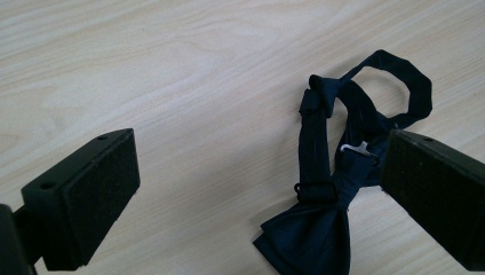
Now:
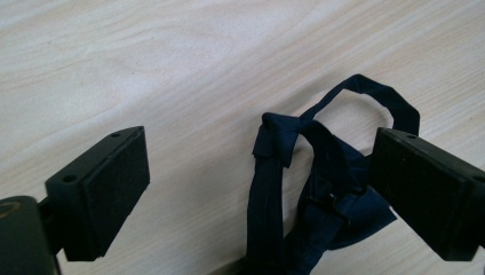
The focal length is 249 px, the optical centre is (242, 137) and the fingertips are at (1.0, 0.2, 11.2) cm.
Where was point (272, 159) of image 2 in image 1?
[317, 112]
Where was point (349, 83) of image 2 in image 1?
[373, 58]
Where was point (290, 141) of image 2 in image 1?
[332, 95]
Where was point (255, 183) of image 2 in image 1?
[303, 132]
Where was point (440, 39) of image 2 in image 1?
[444, 32]
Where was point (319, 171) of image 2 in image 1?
[353, 125]
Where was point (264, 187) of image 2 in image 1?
[312, 133]
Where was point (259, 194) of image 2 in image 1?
[307, 138]
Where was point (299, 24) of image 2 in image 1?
[330, 20]
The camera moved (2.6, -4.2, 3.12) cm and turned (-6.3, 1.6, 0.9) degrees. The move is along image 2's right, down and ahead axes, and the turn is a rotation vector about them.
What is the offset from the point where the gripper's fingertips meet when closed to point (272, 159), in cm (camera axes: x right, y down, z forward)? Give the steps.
In image 1: (317, 112)
Lens distortion: small
Corrected for the turn = (317, 112) rotated by (6.3, -1.6, -0.9) degrees = (310, 83)
Shift in y = 83 - 159 = -76 px
Pixels from centre = 83 - 137 = -54 px
Depth = (focal length * move down - pixels from centre * move ahead) / shift = (249 * (-4.2) - (-54) * 3.12) / (-76) = (-1045.8 - (-168.48)) / (-76) = -877.32 / (-76) = 11.5 cm
Right of the camera = (x - centre x) * depth / focal length = (272 - 242) * 11.5 / 249 = 1.4 cm
Down from the camera = (y - centre y) * depth / focal length = (159 - 137) * 11.5 / 249 = 1.0 cm
Offset = (right, down, depth) - fingertips = (1.4, 1.0, 11.5) - (1.0, 0.2, 11.2) = (0.4, 0.8, 0.3) cm
Would the fingertips close on that exact spot? yes
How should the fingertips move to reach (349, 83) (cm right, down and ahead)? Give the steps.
In image 1: (373, 58)
Lens distortion: small
Corrected for the turn = (373, 58) rotated by (6.3, -1.6, -0.9) degrees = (368, 26)
Shift in y = 26 - 83 = -57 px
Pixels from centre = 26 - 137 = -111 px
Depth = (focal length * move down - pixels from centre * move ahead) / shift = (249 * (-4.2) - (-111) * 3.12) / (-57) = (-1045.8 - (-346.32)) / (-57) = -699.48 / (-57) = 12.3 cm
Right of the camera = (x - centre x) * depth / focal length = (349 - 242) * 12.3 / 249 = 5.3 cm
Down from the camera = (y - centre y) * depth / focal length = (83 - 137) * 12.3 / 249 = -2.7 cm
Offset = (right, down, depth) - fingertips = (5.3, -2.7, 12.3) - (1.0, 0.2, 11.2) = (4.3, -2.9, 1.1) cm
Would the fingertips close on that exact spot? no
